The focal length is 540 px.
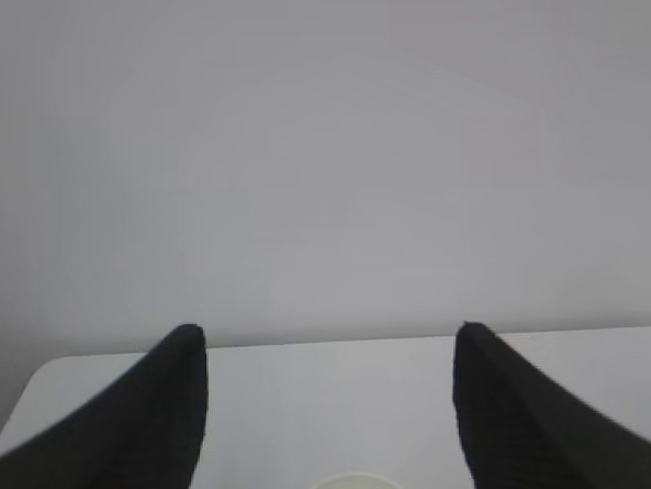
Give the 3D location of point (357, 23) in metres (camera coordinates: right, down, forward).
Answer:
(0.024, -0.168, 0.407)

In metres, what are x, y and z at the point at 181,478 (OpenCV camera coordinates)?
(-0.025, 0.040, 0.095)

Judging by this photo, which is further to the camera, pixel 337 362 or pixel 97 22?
pixel 337 362

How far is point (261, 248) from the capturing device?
0.541 m

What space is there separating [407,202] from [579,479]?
448 mm

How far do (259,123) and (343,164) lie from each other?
0.082 meters

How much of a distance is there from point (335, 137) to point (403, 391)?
10.09 inches

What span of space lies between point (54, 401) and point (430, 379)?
1.240 feet

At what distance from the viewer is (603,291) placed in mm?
585

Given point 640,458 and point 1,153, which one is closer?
point 640,458

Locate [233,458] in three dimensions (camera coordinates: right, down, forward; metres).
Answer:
(-0.082, 0.190, 0.490)

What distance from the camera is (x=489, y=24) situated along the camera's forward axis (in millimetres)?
410

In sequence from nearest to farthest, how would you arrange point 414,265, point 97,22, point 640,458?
point 640,458
point 97,22
point 414,265

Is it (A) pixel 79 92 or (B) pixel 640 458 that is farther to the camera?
(A) pixel 79 92

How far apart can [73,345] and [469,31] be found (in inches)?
20.78

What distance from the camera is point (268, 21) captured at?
404mm

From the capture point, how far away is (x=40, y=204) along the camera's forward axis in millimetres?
502

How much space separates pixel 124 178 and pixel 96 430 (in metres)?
0.444

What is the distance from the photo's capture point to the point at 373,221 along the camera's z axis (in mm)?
521

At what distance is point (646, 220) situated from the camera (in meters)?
0.526

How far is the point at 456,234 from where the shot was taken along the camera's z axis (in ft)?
1.750

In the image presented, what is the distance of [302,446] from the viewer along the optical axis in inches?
19.52

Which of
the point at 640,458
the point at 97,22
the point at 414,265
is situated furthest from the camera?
the point at 414,265
